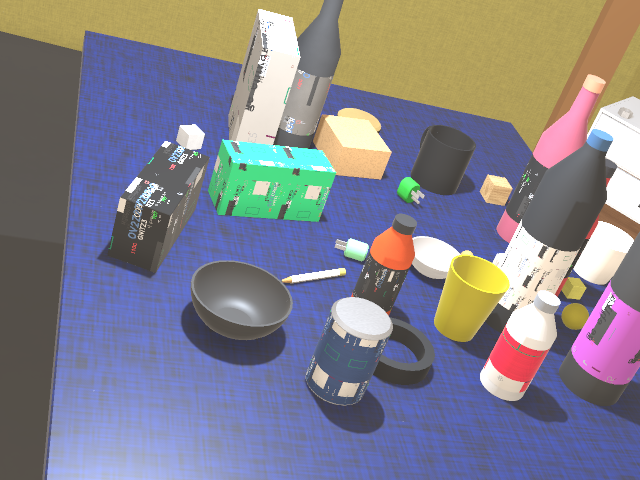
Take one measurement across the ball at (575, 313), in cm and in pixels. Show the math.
Physical size: about 3.8 cm
Opposite edges: (568, 327), (580, 304)
Size in pixels = sqrt((580 - 568)^2 + (327 - 304)^2) = 26 px
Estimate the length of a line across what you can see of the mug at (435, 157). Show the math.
Physical size: about 8.7 cm
Opposite edges: (420, 150), (465, 170)
Size in pixels = sqrt((465 - 420)^2 + (170 - 150)^2) = 49 px
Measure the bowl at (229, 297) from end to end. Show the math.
Physical size: about 12.4 cm
Opposite edges: (191, 288), (289, 313)
Size in pixels = sqrt((289 - 191)^2 + (313 - 288)^2) = 101 px
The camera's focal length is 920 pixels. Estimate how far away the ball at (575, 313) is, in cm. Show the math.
Depth = focal length * physical size / size in pixels = 920 * 3.8 / 26 = 134.5 cm
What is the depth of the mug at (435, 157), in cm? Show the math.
Depth = focal length * physical size / size in pixels = 920 * 8.7 / 49 = 163.3 cm
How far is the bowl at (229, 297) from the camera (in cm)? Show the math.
Depth = focal length * physical size / size in pixels = 920 * 12.4 / 101 = 113.0 cm
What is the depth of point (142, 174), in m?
1.19
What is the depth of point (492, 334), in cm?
129.6
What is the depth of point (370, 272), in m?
1.21
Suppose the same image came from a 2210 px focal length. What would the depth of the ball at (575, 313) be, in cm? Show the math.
Depth = focal length * physical size / size in pixels = 2210 * 3.8 / 26 = 323.0 cm
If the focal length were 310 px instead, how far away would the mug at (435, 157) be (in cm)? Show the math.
Depth = focal length * physical size / size in pixels = 310 * 8.7 / 49 = 55.0 cm
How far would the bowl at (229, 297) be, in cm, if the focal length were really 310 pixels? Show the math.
Depth = focal length * physical size / size in pixels = 310 * 12.4 / 101 = 38.1 cm
